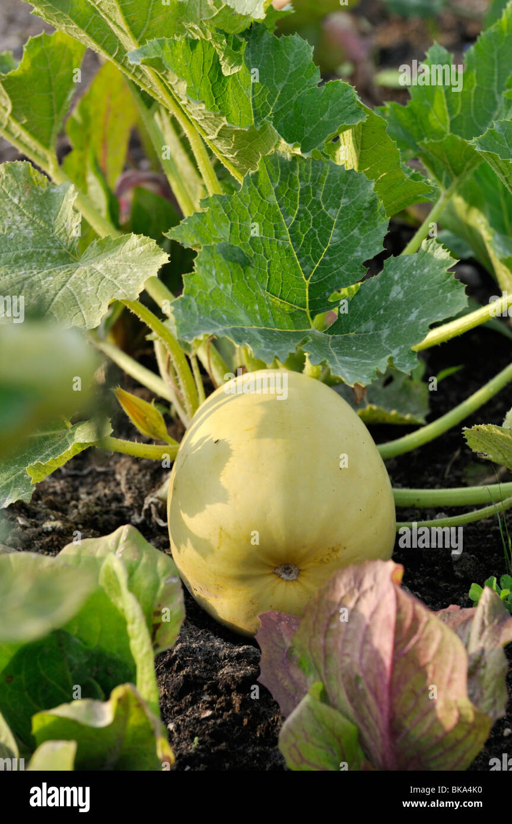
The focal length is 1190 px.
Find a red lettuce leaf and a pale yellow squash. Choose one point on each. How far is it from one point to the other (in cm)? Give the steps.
Red lettuce leaf: at (280, 660), depth ≈ 84.0 cm
Pale yellow squash: at (274, 496), depth ≈ 89.3 cm
Gap in the image plane ≈ 11.2 cm
Depth gap = 89.3 - 84.0 = 5.3 cm
Distance = √(gap in the image plane² + depth gap²) = √(11.2² + 5.3²) = 12.4 cm
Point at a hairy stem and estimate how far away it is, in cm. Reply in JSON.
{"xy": [159, 147], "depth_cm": 114.7}
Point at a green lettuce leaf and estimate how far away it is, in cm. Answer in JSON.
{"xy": [106, 732], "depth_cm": 75.5}
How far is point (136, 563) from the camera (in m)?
0.818
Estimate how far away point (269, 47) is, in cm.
98.2
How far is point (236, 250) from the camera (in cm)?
93.2
